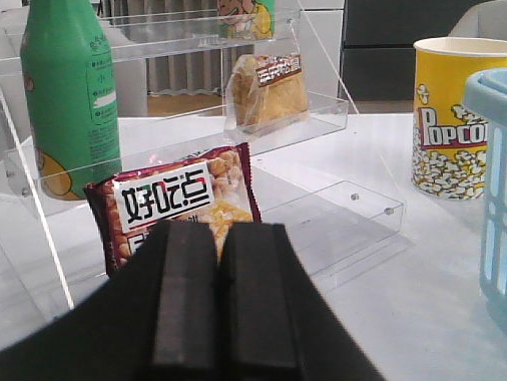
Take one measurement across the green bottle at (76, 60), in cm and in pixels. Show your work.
Real size ≈ 6.5 cm
Edge pixels: (21, 67), (111, 56)
Apparent size = √((111 − 21)² + (67 − 56)²) = 91 px
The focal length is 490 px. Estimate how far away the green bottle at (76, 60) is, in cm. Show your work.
Distance = focal length × real size ÷ apparent size = 490 × 6.5 ÷ 91 = 35.0 cm
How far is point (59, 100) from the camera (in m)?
0.358
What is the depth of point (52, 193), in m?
0.378
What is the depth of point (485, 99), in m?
0.336
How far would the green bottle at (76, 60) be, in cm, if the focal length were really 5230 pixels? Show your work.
Distance = focal length × real size ÷ apparent size = 5230 × 6.5 ÷ 91 = 373.6 cm
